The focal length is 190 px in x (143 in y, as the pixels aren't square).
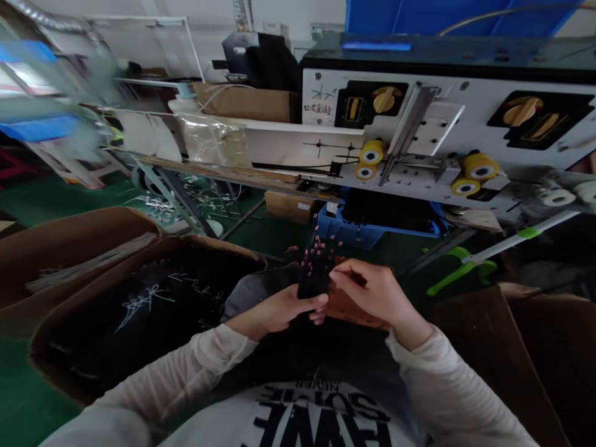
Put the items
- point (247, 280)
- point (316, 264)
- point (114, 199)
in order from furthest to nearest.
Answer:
point (114, 199) → point (247, 280) → point (316, 264)

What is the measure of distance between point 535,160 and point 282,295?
18.58 inches

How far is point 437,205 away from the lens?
1.428ft

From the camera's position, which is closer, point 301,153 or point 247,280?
point 301,153

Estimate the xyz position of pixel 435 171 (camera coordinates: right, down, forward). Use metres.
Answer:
(0.229, -0.113, 0.309)

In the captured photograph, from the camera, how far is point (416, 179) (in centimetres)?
36.9

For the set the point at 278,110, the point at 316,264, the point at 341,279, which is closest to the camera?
the point at 341,279

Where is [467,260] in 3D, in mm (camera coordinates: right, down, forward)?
(942, 267, 1009)

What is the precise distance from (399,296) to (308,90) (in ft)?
1.386

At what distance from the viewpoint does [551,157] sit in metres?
0.265

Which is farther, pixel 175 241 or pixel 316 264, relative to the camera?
pixel 175 241

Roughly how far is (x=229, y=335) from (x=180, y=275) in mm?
615

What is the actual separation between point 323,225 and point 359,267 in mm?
1050

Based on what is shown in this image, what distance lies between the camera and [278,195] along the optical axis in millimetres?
1234

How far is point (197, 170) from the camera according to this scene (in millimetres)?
618

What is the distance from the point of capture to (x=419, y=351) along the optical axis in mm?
221

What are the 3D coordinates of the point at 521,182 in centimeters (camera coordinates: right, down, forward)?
(37.2, -9.0, 29.9)

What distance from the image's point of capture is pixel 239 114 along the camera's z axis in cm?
42.2

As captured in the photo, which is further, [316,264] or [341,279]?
[316,264]

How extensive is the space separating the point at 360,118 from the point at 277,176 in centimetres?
29.9

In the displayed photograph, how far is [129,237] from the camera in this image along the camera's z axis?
55.72 inches

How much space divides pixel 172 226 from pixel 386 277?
5.110 ft

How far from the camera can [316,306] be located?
26.7 cm
